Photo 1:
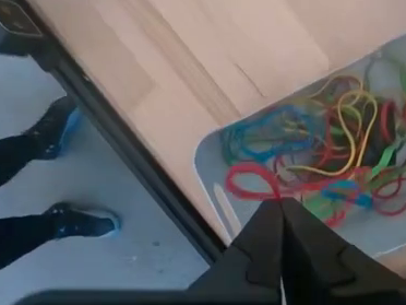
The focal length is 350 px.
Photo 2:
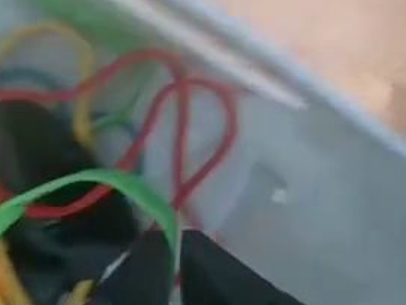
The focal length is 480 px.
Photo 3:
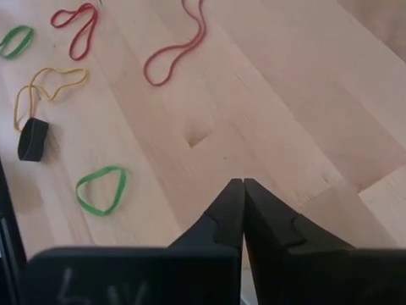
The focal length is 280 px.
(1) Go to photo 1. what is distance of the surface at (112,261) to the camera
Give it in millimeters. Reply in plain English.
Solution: 1208mm or so.
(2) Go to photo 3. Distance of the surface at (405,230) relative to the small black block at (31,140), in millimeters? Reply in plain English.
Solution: approx 383mm
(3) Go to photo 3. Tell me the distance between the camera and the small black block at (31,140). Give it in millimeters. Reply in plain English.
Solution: That's 333mm.
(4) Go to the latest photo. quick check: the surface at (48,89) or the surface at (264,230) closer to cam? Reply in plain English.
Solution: Looks like the surface at (264,230).
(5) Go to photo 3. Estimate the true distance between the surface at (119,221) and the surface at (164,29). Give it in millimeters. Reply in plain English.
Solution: Roughly 216mm in a straight line.
